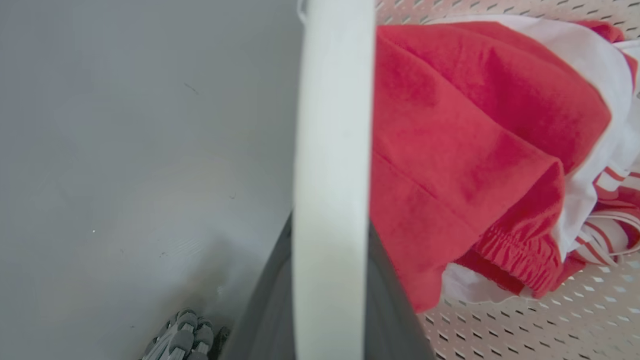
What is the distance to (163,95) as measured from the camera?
22.4cm

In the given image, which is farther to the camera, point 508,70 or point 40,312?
point 40,312

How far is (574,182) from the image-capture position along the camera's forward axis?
154mm

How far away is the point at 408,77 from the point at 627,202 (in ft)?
0.650

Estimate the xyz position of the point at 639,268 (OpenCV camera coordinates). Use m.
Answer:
(0.223, 0.062, 0.191)

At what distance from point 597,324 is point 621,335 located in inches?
0.47

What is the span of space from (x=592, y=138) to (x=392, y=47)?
0.105 meters

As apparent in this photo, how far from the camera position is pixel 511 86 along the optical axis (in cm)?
13.2

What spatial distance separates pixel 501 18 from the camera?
160 mm

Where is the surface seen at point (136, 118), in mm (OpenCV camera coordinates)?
(-144, -49, 224)

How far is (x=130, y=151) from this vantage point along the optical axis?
22.5cm

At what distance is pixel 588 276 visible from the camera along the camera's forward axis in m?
0.201

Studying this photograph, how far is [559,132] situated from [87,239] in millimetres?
302

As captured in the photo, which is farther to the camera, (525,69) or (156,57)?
(156,57)

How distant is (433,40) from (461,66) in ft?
0.057

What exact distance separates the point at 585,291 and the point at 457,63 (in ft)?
0.611

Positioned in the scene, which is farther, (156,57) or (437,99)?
(156,57)

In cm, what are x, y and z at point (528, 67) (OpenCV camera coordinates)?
(9.3, -5.1, 12.7)

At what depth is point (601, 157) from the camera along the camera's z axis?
0.481 feet

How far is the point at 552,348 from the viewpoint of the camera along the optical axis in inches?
6.02

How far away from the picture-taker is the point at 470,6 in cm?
15.9
